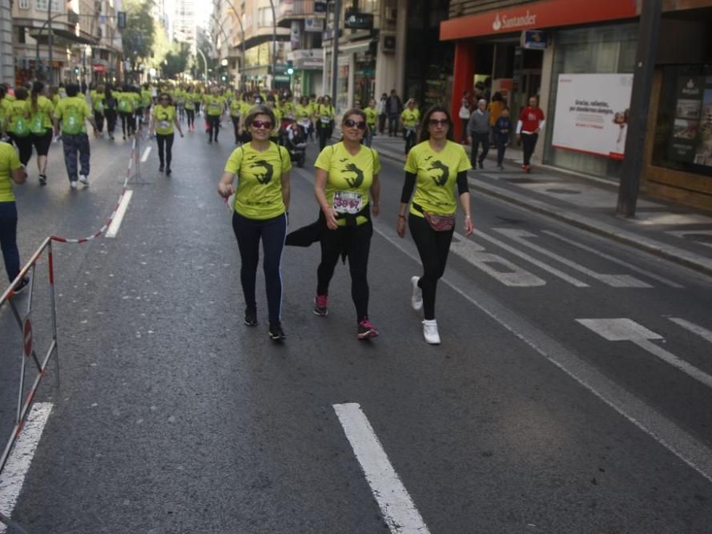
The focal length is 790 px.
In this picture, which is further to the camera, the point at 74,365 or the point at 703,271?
the point at 703,271

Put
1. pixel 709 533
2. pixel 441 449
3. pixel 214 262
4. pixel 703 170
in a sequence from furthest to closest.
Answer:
1. pixel 703 170
2. pixel 214 262
3. pixel 441 449
4. pixel 709 533

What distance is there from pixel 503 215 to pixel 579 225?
1.43 metres

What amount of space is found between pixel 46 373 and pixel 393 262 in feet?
16.1

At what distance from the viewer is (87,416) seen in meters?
4.74

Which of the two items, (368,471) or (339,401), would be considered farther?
(339,401)

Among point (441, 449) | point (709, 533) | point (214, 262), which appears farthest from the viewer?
point (214, 262)

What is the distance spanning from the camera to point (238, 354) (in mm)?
5957

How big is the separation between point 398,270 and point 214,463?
5139 millimetres

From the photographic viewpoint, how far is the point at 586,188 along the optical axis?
18034mm

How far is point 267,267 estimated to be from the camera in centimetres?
638

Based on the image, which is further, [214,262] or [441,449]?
[214,262]

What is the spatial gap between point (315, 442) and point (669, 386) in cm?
278

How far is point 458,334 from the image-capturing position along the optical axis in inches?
266

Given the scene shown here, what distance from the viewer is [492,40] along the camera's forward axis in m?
27.3

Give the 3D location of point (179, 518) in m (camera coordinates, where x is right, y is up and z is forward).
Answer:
(-0.82, -1.16, 3.66)

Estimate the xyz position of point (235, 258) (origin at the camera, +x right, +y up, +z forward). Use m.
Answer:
(-1.42, 0.10, 9.26)

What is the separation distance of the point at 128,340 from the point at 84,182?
9.36 meters

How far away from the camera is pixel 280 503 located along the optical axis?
382 cm

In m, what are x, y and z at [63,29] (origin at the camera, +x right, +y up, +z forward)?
(-24.33, 19.80, 65.74)

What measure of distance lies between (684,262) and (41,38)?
2859 inches

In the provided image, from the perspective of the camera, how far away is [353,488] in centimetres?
398

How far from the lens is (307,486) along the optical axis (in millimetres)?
3988
